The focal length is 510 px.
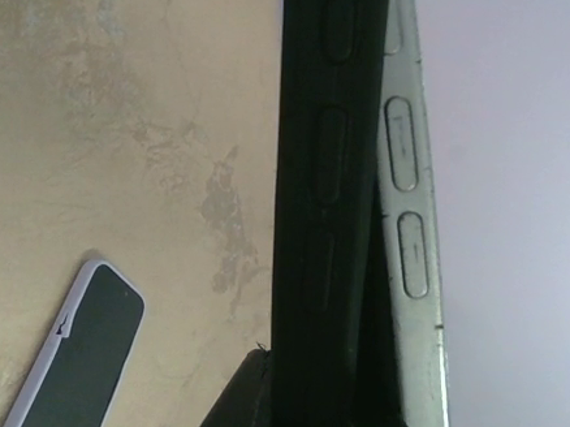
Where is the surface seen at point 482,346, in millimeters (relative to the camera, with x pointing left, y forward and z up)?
(-291, 749, -197)

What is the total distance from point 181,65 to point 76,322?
0.266 m

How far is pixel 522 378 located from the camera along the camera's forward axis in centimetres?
73.3

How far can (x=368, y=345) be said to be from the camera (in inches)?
2.72

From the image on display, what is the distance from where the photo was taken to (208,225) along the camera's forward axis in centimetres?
54.3

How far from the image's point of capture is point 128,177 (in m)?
0.415

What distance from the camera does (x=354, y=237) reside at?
0.198 feet

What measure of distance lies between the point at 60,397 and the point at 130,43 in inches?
10.81

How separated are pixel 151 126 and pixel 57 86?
10.9 centimetres

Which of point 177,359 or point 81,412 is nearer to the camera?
point 81,412

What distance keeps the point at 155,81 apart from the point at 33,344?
24.1cm

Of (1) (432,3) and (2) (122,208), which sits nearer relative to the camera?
(2) (122,208)

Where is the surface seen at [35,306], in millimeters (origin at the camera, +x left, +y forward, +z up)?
(159, 328, -59)

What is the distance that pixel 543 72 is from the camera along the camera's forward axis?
0.691m

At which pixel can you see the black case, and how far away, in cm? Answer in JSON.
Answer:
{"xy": [327, 142], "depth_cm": 5.8}

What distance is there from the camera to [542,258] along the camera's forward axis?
0.711 m

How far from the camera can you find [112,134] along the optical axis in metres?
0.398

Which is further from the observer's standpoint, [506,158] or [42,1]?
[506,158]
